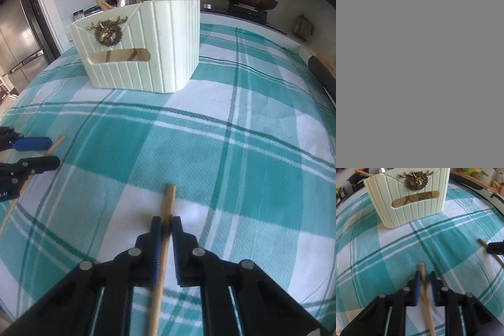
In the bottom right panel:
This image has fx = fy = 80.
Question: closer to camera: the surface at column 450, row 206 or the cream utensil holder near column 412, row 210? Answer in a sentence.
Answer: The cream utensil holder near column 412, row 210 is closest.

Question: Which is closer: the surface at column 427, row 235, the surface at column 466, row 266? Answer in a sentence.
Answer: The closer one is the surface at column 466, row 266.

Question: Estimate the camera's range to the surface at column 426, row 230. Tell me briefly.
Answer: Around 15.9 cm.

Question: Who's farther from the camera here, the surface at column 371, row 311 or the surface at column 429, row 193? Answer in a sentence.
Answer: The surface at column 429, row 193 is deeper.

Question: How far into the scene is the surface at column 406, row 239, counting from the camera? Tell me briefly.
Answer: Depth: 15.2 cm.

